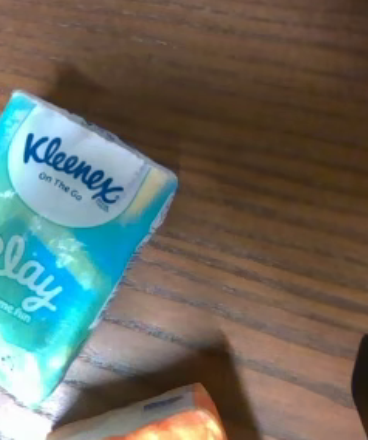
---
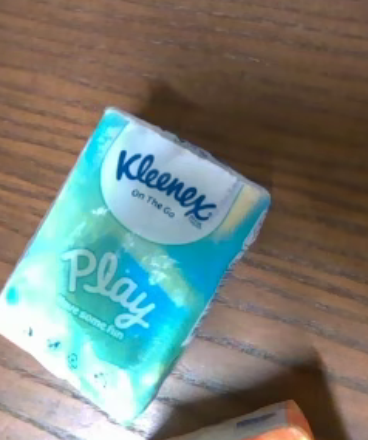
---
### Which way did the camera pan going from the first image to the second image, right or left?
left

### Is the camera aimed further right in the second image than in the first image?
no

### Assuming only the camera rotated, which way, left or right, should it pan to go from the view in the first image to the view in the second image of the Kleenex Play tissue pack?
left

